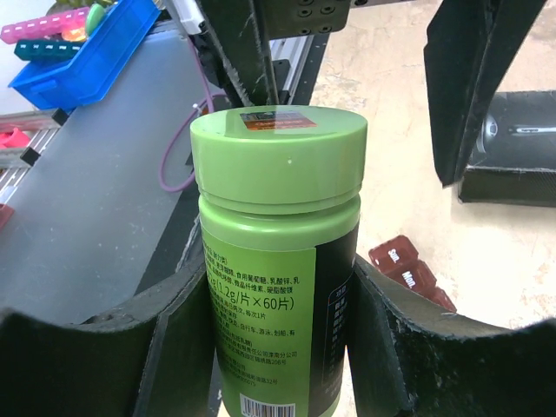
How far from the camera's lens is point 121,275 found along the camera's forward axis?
17.06 inches

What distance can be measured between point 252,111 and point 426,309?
0.243 feet

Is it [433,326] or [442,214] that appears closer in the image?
[433,326]

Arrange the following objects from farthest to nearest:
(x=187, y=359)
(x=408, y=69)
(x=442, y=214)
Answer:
(x=408, y=69) > (x=442, y=214) > (x=187, y=359)

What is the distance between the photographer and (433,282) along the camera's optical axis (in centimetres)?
28.8

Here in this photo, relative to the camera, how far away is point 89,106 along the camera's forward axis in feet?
2.392

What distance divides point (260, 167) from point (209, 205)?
21mm

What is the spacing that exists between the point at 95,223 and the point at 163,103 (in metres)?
0.256

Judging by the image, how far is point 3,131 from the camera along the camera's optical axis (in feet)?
2.552

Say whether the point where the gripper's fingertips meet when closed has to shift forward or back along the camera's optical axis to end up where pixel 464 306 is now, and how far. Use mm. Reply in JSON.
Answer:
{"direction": "forward", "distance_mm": 142}

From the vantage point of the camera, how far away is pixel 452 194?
35.0cm

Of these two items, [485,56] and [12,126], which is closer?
[485,56]

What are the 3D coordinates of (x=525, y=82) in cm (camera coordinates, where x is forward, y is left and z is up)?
(39.3, -27.9, 15.2)

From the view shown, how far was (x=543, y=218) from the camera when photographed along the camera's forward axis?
0.307 meters

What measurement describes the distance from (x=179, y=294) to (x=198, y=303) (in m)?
0.011

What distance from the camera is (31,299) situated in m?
0.466

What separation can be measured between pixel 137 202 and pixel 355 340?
0.456m

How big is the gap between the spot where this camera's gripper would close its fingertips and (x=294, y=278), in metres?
0.060

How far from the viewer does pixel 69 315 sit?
426 mm

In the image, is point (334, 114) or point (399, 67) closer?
point (334, 114)

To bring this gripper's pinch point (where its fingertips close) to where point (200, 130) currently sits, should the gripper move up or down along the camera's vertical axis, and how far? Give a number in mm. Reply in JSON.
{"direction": "up", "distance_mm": 38}

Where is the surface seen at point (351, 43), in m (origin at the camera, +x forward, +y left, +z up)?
(0.547, -0.107, 0.275)

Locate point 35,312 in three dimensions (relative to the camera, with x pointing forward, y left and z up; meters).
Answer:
(0.450, 0.333, -0.131)

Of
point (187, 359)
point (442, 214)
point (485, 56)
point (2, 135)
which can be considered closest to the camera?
point (187, 359)

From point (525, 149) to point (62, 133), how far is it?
79.8 centimetres

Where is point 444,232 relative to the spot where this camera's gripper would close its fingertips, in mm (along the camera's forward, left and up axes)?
(182, -157, 0)

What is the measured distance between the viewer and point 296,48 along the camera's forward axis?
58.2cm
